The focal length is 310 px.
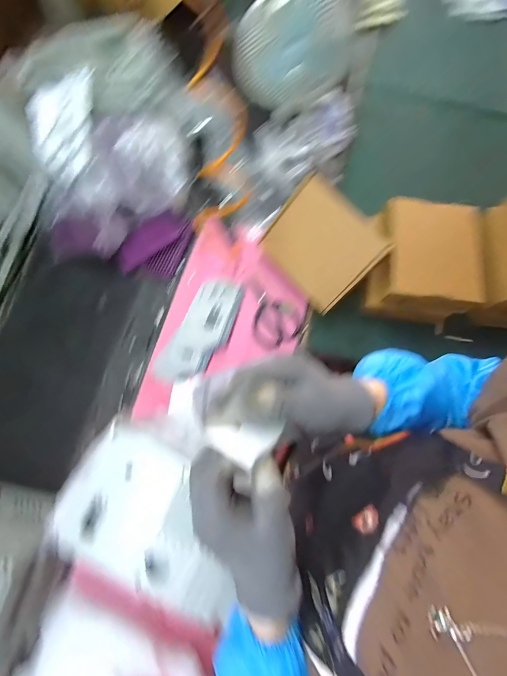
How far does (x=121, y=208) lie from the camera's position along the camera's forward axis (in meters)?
0.616

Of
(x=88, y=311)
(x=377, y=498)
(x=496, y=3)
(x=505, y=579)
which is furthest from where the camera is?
(x=496, y=3)

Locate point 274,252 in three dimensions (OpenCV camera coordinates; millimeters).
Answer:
(45, -182, 659)

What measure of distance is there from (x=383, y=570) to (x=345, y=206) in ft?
1.930

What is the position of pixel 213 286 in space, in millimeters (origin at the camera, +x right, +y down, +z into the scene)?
(-89, -116, 694)

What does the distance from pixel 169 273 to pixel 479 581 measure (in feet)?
2.237

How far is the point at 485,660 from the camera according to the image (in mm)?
144

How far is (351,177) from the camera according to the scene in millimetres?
1311

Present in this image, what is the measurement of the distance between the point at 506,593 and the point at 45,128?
901mm

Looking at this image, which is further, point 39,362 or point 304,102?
point 304,102

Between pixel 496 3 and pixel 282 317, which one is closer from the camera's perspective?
pixel 282 317

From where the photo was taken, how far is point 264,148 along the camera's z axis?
26.47 inches

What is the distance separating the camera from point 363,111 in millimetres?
1107

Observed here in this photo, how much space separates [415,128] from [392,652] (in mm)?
1284

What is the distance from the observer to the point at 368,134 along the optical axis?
1.158m

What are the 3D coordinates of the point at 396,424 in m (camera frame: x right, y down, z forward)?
(0.152, 0.091, 0.327)

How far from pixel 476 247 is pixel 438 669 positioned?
0.702m

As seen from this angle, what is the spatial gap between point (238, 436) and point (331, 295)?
1.484 feet

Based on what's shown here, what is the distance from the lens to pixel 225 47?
593mm

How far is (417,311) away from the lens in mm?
623

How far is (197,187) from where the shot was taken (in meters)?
0.702

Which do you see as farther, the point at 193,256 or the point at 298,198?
the point at 193,256

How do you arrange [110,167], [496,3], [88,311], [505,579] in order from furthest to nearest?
[496,3] → [88,311] → [110,167] → [505,579]
